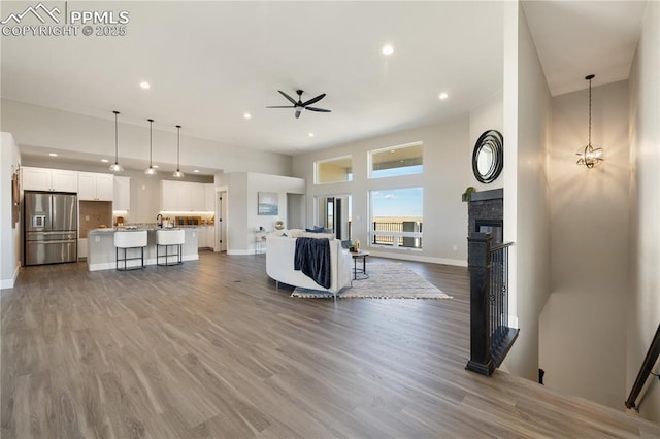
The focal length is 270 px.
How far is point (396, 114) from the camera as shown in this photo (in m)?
6.40

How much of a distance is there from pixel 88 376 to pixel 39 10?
13.5 feet

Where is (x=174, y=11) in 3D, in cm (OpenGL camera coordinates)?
(-179, 239, -311)

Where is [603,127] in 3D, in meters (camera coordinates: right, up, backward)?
(4.70, 1.59, -4.64)

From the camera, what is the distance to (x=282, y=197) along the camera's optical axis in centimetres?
996

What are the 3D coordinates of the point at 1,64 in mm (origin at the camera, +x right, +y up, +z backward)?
(-5028, 2376, -4133)

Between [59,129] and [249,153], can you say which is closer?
[59,129]

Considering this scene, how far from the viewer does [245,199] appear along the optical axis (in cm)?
898

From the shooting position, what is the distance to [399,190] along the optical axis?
7984mm

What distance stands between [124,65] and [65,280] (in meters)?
4.08

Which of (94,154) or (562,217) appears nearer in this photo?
(562,217)

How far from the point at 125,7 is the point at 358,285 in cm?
482

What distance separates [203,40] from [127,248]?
5245 millimetres

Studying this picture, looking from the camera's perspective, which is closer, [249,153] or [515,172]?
[515,172]

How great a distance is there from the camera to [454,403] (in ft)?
5.74

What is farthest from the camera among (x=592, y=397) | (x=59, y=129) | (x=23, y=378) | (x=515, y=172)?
(x=59, y=129)

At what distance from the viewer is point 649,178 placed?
9.57 ft

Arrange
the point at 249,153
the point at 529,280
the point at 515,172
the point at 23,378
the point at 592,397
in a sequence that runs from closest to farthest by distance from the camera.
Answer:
the point at 23,378
the point at 515,172
the point at 529,280
the point at 592,397
the point at 249,153

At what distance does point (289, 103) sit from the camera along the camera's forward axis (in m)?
5.74

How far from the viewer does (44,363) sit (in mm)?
2227

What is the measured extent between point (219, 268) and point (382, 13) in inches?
230

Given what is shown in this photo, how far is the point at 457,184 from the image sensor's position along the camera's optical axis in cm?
677

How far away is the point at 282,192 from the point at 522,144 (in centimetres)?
798
